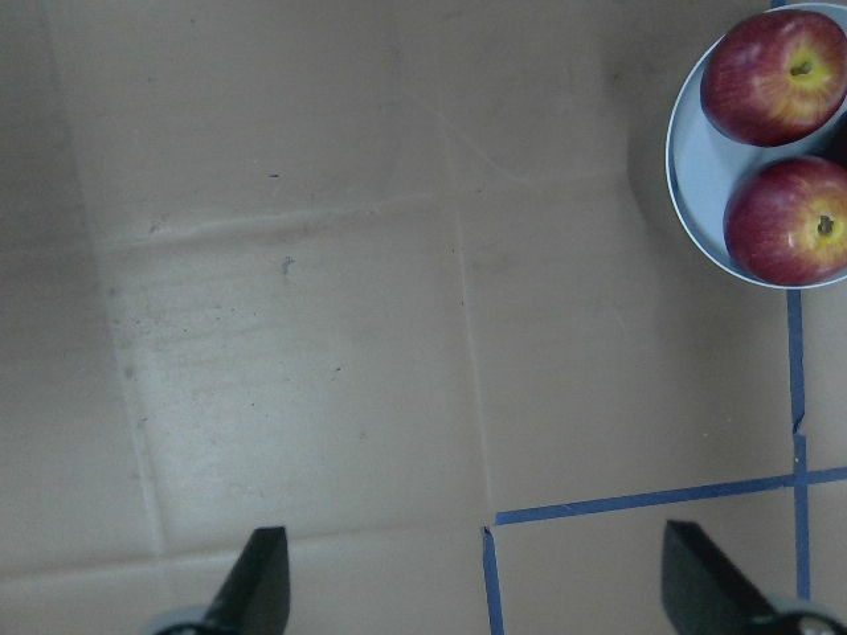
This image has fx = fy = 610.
**The apple @ (786, 211), relative to the gripper: left side or right side?**
Right.

**How far back from the lens is the apple @ (786, 211), in meters?**
0.362 m.

**Self-check: in my camera frame, up or down to aim at the apple @ (786, 211)?**
Up.

